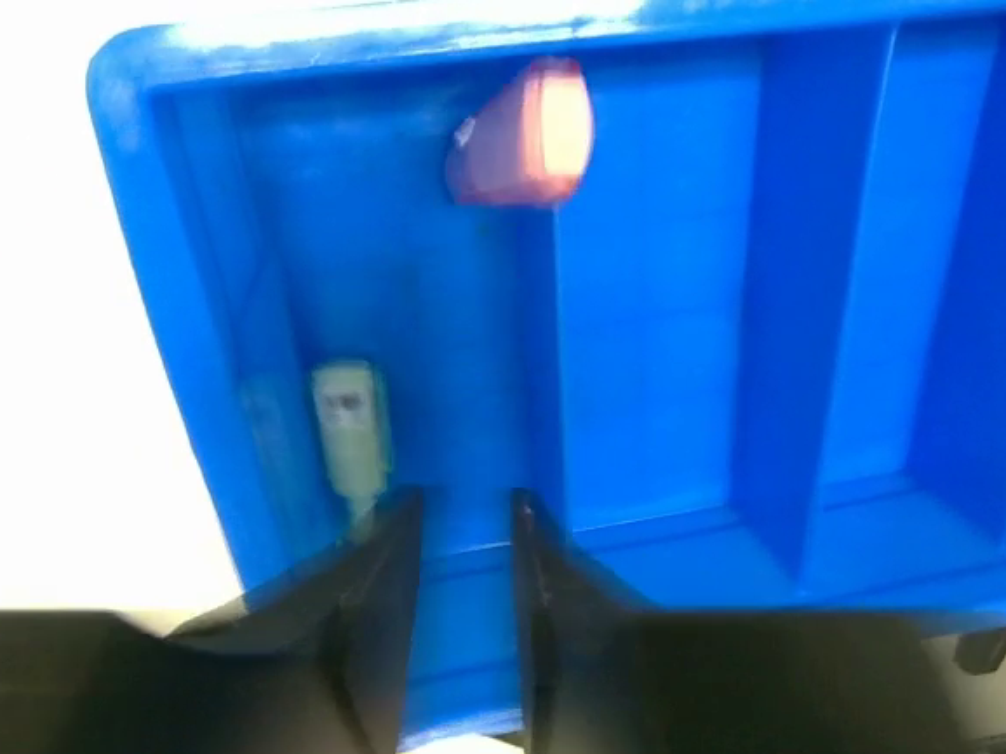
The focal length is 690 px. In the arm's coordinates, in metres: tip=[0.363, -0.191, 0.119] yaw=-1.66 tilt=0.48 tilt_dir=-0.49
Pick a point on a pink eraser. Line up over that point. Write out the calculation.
Pink eraser: at (524, 148)
Going straight down, the gripper lands at: (420, 351)
Gap right in the image ~ 0.016 m
Gap up in the image ~ 0.070 m
Image right, in the arm's axes = (cos(yaw), sin(yaw)) = (cos(-1.66), sin(-1.66)) = (-0.089, -0.996)
Image up, in the arm's axes = (-sin(yaw), cos(yaw)) = (0.996, -0.089)
Move = gap right * image right + gap up * image up = 0.016 * (-0.089, -0.996) + 0.070 * (0.996, -0.089) = (0.068, -0.022) m
New position = tip + move = (0.363, -0.191) + (0.068, -0.022) = (0.431, -0.213) m
Distance to move = sqrt(0.068**2 + (-0.022)**2) = 0.071 m
Lined up before moving (within 0.02 m)? 0.071 >= 0.02, so no
